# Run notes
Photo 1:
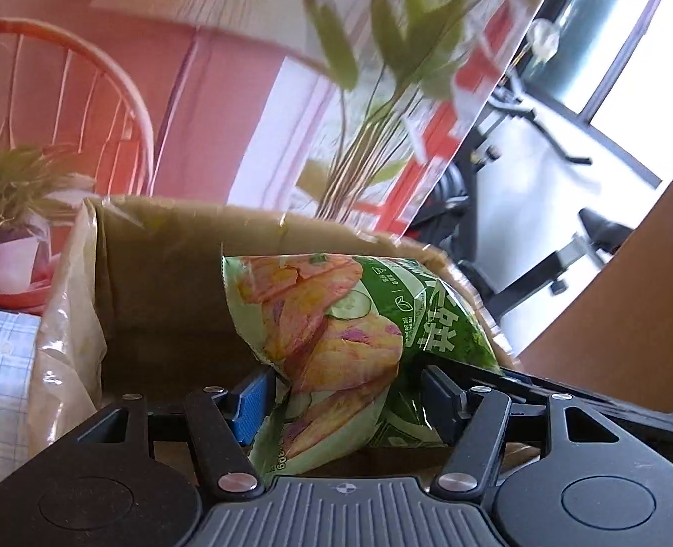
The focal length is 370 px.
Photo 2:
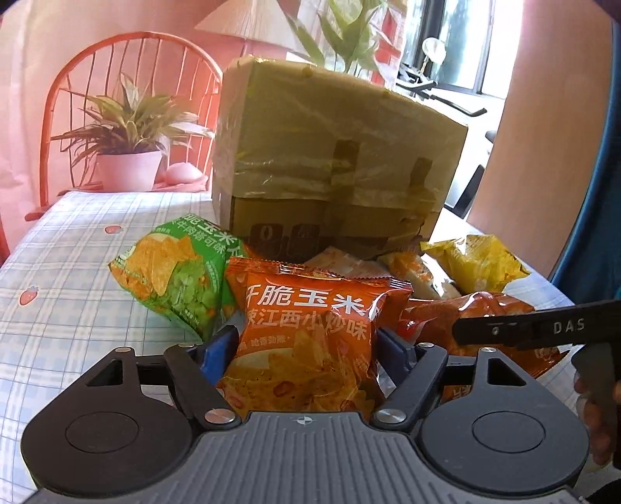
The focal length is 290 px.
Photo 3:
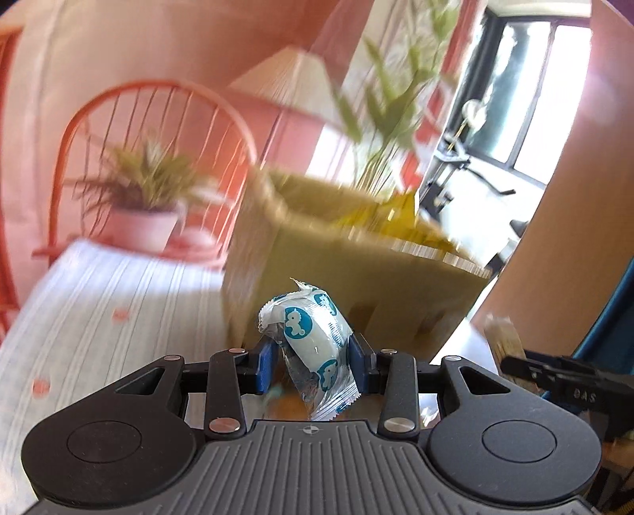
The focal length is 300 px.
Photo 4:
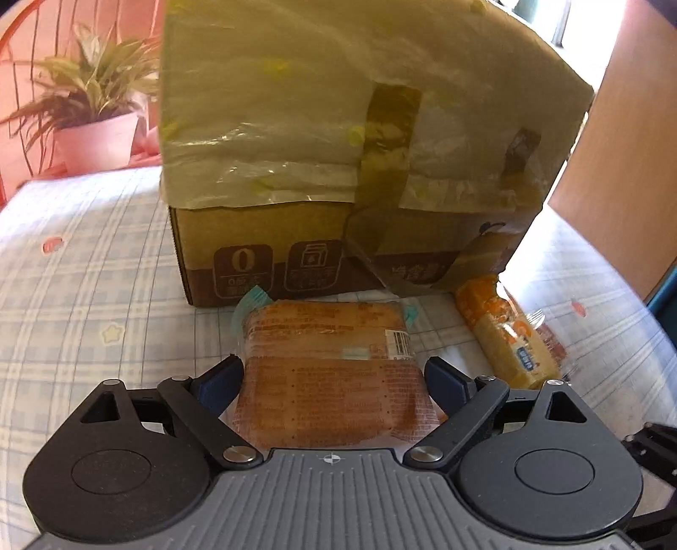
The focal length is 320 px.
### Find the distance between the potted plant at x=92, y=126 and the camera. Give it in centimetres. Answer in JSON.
{"value_cm": 31.9}

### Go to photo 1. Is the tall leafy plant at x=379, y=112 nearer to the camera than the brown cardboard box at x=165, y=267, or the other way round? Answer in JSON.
{"value": "brown cardboard box"}

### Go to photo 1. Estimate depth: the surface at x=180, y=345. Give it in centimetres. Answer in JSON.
{"value_cm": 27.6}

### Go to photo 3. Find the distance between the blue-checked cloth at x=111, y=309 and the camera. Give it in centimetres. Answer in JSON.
{"value_cm": 34.5}

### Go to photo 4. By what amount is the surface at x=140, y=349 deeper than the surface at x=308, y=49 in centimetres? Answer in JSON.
{"value_cm": 6.7}

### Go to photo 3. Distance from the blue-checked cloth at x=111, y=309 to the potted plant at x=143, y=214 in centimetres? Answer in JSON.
{"value_cm": 22.4}

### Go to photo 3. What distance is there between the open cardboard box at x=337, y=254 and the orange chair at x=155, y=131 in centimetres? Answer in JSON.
{"value_cm": 40.8}

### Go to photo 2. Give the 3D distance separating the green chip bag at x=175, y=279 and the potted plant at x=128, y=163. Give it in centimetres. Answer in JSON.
{"value_cm": 43.4}

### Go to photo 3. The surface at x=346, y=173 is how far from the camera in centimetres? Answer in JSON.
{"value_cm": 68.0}

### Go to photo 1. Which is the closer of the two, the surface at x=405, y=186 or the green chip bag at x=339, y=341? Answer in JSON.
{"value": "green chip bag at x=339, y=341"}

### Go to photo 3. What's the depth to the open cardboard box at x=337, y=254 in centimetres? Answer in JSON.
{"value_cm": 25.0}

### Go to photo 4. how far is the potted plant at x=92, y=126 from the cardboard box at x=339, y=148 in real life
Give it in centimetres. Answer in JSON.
{"value_cm": 42.7}

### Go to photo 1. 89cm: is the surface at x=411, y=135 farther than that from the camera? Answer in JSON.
{"value": false}

